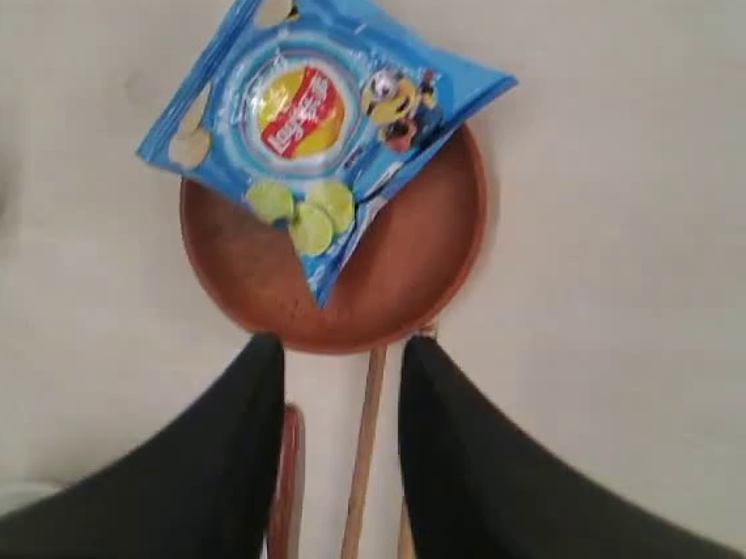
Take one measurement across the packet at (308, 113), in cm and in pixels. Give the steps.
Actual size: about 10.6 cm
Edges: (236, 201), (389, 17)
Size in pixels = sqrt((389 - 236)^2 + (201 - 17)^2) = 239 px
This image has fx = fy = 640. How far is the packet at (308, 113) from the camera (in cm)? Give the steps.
Distance = focal length * actual size / size in pixels = 640 * 10.6 / 239 = 28.4 cm
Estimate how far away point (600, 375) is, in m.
0.291
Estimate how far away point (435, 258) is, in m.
0.301
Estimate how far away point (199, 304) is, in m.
0.336
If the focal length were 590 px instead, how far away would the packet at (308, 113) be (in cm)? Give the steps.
Distance = focal length * actual size / size in pixels = 590 * 10.6 / 239 = 26.2 cm
